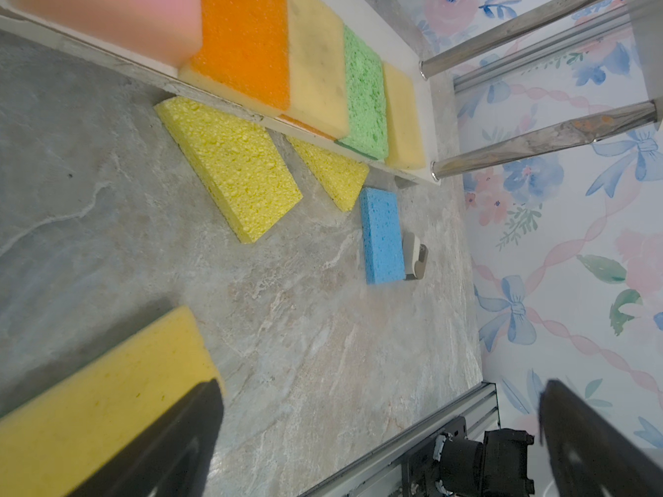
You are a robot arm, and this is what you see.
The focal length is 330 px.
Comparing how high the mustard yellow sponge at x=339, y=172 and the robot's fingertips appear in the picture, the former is higher.
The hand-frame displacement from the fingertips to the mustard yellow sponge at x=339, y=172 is 0.05 meters left, 0.06 meters down and 0.31 meters forward.
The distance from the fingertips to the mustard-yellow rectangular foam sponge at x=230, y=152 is 0.24 meters.
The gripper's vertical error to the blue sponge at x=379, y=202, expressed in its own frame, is 0.12 meters down.
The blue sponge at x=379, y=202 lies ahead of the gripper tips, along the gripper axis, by 0.35 meters.
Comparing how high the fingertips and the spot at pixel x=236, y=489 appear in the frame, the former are higher.
